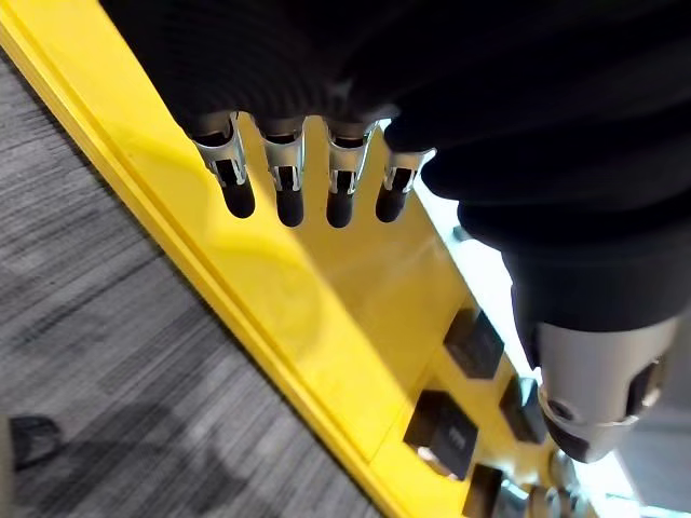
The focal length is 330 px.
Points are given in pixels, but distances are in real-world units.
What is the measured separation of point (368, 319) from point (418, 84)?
483 mm

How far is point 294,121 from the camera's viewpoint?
109mm

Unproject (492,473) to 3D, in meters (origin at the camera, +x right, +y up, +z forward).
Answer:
(0.255, -0.373, 0.600)

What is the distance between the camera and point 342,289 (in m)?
0.505

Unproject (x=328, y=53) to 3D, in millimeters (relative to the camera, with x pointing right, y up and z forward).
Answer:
(-4, 38, 58)

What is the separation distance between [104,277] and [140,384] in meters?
0.171

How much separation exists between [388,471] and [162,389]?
14.84 inches

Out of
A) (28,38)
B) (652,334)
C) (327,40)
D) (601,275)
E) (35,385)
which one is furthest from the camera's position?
(35,385)

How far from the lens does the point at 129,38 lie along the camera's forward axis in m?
0.060

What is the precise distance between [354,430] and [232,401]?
9.47 inches

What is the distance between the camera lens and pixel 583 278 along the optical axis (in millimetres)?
84

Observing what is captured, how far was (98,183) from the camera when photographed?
0.505 meters

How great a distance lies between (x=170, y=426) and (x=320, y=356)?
280 mm

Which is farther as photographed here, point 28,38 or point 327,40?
point 28,38

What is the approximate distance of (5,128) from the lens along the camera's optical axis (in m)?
0.443

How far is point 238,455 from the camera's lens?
57.8 centimetres

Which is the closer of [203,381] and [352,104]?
[352,104]

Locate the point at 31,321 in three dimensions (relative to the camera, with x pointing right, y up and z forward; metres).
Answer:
(-0.429, -0.069, 0.436)

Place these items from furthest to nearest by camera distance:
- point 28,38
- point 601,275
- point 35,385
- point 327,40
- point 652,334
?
1. point 35,385
2. point 28,38
3. point 652,334
4. point 601,275
5. point 327,40

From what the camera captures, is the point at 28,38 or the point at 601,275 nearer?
the point at 601,275

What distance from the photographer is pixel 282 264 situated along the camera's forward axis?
1.470 feet

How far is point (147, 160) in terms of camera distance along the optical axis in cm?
36.1

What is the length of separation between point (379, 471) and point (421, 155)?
20.43 inches
